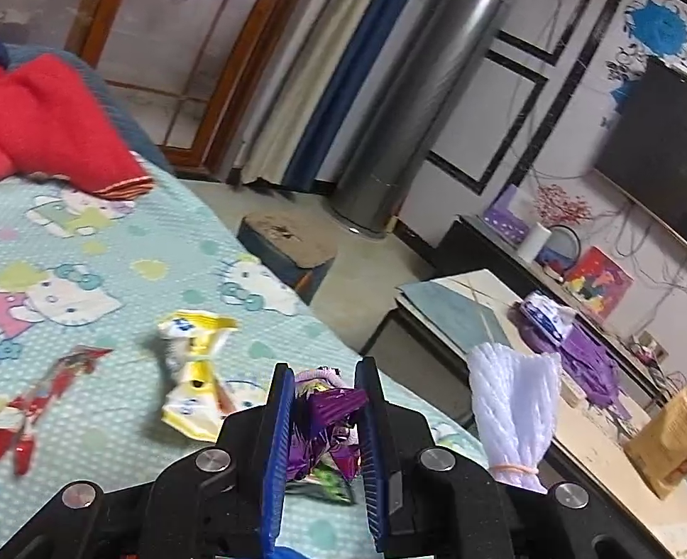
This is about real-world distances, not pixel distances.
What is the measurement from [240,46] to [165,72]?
1.299ft

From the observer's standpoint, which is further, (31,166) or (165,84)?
(165,84)

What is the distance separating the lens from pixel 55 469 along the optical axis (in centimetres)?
18.4

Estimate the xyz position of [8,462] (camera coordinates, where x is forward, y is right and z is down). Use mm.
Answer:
(168, -178, 100)

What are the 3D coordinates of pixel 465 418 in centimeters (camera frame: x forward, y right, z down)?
(91.0, 27.1, 30.7)

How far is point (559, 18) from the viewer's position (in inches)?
79.43

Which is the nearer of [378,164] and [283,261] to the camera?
[283,261]

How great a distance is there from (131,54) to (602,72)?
7.878ft

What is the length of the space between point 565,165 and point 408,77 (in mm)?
997

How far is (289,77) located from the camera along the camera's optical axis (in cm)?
194.6

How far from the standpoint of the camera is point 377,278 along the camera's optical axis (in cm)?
212.8

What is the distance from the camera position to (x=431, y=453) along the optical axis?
0.078 metres

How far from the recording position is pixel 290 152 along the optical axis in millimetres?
2106

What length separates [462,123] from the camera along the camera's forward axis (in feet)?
8.068

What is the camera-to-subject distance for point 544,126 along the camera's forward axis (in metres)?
2.185

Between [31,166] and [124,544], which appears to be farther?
[31,166]

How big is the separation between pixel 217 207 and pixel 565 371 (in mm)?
1551

